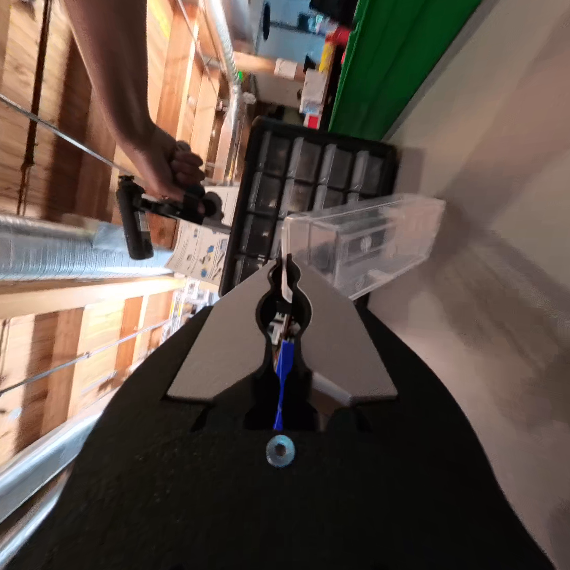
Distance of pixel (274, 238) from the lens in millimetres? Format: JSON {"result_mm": 352}
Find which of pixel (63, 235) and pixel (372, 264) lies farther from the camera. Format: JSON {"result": "pixel (63, 235)"}
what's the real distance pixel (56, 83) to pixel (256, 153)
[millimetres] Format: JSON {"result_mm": 3612}
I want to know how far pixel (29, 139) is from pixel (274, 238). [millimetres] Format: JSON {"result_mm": 3373}
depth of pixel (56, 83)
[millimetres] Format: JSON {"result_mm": 2432}
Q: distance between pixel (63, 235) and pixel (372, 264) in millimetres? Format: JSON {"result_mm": 2642}
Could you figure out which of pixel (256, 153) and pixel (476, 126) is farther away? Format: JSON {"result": "pixel (256, 153)"}
